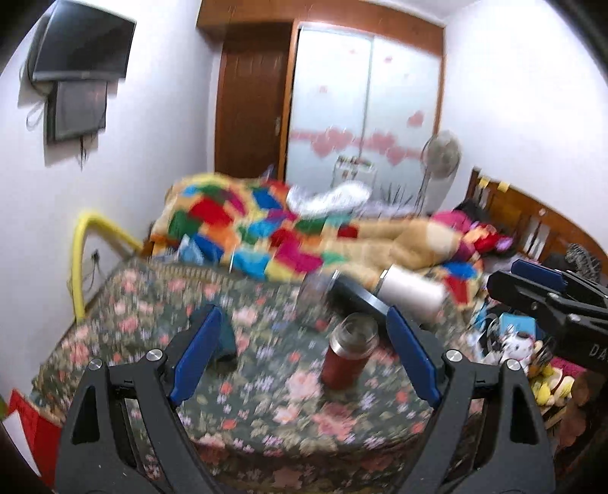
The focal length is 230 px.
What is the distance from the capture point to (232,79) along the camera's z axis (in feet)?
7.394

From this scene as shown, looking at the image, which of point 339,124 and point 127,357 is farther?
point 339,124

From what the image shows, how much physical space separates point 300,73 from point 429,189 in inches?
69.58

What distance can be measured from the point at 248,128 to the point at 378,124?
155.3 cm

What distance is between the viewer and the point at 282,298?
47.8cm

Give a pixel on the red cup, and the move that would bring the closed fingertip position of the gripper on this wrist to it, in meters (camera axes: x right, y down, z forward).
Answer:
(348, 352), offset (0.053, 0.095, 0.129)

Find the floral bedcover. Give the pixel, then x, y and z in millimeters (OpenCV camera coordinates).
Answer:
(265, 418), at (-55, 246, 262)

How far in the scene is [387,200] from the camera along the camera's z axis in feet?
7.610

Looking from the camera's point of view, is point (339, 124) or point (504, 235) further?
point (339, 124)

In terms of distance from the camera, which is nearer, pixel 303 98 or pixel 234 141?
pixel 303 98

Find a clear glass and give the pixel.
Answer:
[314,296]

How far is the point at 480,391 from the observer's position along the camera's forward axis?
0.175 ft

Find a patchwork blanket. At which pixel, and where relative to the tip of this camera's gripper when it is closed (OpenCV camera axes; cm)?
(243, 224), offset (-24.5, -11.9, 78.3)

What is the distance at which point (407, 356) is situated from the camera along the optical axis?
0.084 m

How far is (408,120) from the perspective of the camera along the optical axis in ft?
6.370

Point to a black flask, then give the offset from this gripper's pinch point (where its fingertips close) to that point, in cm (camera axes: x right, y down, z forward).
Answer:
(355, 295), offset (9.7, 5.9, 29.4)

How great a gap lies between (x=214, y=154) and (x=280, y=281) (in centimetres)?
265.1

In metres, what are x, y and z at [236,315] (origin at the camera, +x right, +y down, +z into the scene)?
(-0.133, 0.138, 0.432)

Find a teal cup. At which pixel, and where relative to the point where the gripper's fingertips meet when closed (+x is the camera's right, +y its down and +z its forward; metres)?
[227, 336], offset (-0.118, 0.107, 0.197)

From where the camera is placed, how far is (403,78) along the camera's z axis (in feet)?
5.677

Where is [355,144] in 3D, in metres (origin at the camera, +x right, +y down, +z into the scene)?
(0.497, -0.973, 2.093)

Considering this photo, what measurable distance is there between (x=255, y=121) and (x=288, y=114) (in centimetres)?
80.8

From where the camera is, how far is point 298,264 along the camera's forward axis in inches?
28.49
